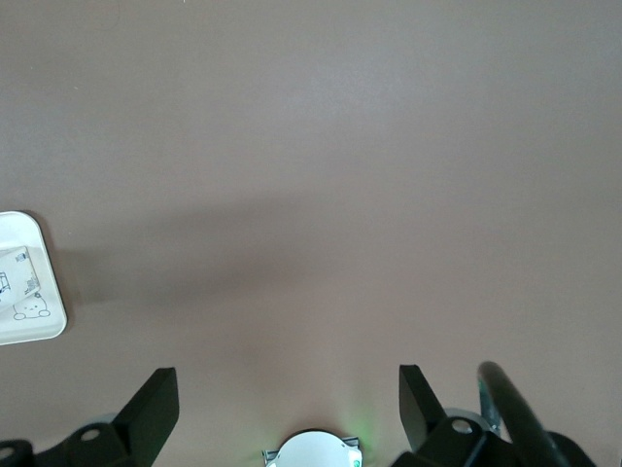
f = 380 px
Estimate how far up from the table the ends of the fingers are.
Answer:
45.9cm.
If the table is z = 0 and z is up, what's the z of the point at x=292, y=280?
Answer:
0.0cm.
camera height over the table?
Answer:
60.3cm.
